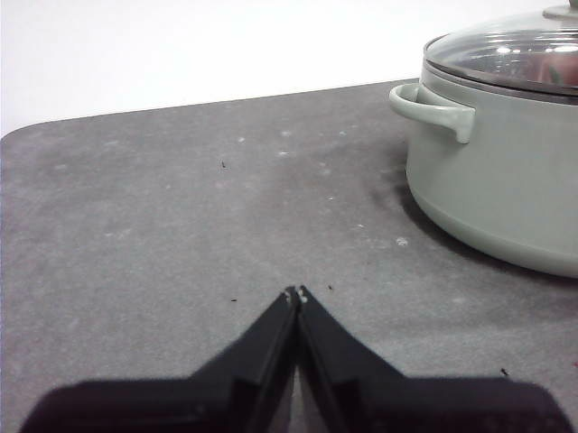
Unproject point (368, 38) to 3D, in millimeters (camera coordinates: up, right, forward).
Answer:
(327, 134, 752)

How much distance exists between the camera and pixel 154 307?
30.2cm

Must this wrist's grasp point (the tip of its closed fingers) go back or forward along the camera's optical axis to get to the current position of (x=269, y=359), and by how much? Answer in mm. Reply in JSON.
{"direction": "back", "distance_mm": 47}

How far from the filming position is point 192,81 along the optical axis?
0.72 metres

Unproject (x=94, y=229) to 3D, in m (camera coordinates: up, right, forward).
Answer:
(-0.012, -0.194, 0.398)

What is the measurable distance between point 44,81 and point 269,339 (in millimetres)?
741

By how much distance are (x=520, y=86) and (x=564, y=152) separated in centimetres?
4.7

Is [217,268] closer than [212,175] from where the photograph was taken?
Yes

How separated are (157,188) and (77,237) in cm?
10.6

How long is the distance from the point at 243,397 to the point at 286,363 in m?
0.05

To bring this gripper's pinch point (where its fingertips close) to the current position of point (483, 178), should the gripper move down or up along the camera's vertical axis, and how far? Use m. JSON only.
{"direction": "up", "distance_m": 0.054}

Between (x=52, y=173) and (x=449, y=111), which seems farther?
(x=52, y=173)

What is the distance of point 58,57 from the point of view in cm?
65.5

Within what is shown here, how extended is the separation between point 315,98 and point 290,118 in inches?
4.17

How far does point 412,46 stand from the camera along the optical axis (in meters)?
0.78

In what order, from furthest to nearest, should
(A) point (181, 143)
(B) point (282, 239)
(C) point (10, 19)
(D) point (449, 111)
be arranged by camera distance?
1. (C) point (10, 19)
2. (A) point (181, 143)
3. (B) point (282, 239)
4. (D) point (449, 111)

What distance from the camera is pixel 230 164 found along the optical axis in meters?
0.51

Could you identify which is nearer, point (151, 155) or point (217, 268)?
point (217, 268)

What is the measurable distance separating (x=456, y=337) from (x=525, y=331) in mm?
44

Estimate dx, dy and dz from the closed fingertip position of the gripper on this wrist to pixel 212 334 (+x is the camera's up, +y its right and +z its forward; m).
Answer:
(-0.052, -0.056, 0.144)

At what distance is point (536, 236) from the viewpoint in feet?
0.90

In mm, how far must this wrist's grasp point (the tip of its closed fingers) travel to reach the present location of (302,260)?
206

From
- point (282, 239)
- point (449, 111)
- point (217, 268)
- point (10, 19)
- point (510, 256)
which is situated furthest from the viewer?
point (10, 19)

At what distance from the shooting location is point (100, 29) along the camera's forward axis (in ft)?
2.13

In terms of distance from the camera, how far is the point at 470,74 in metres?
0.27

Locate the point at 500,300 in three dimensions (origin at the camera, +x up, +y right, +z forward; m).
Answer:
(-0.058, 0.142, 0.285)

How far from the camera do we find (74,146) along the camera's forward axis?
23.26 inches
